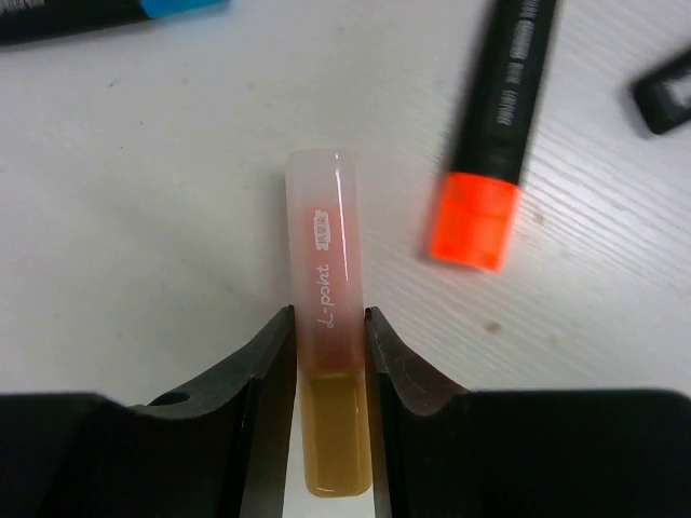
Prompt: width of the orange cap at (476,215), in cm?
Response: Around 2.6 centimetres, I'd say.

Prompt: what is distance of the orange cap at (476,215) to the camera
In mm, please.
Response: Roughly 153 millimetres.

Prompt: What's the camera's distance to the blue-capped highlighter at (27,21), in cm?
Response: Close to 15.1 centimetres.

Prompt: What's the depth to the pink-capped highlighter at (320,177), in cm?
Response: The camera is 14.0 centimetres from the pink-capped highlighter at (320,177).

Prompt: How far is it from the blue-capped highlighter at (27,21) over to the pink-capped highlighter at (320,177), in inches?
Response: The distance is about 4.8 inches.

